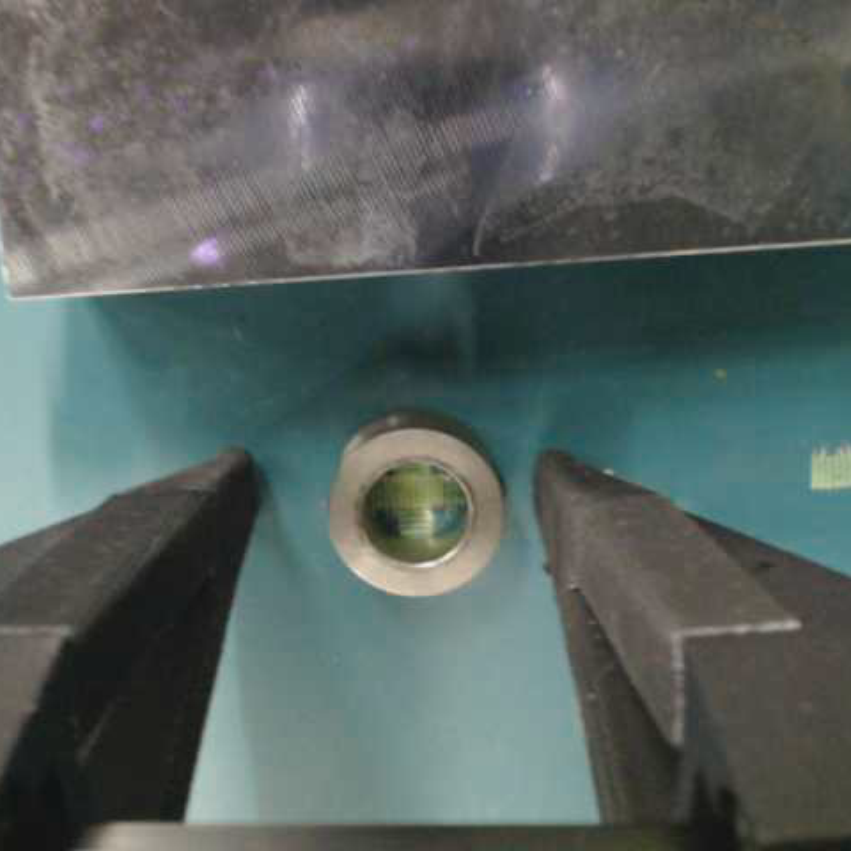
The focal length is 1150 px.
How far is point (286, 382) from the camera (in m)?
0.17
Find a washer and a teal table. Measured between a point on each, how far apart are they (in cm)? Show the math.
Washer: pixel (419, 504), depth ~ 17.2 cm
Teal table: pixel (289, 745), depth ~ 18.3 cm
Gap across the image ~ 4.4 cm
Depth gap = 18.3 - 17.2 = 1.1 cm
Distance = sqrt(gap across the image**2 + depth gap**2) = sqrt(4.4**2 + 1.1**2) = 4.5 cm
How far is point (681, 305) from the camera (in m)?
0.16
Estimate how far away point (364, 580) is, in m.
0.17
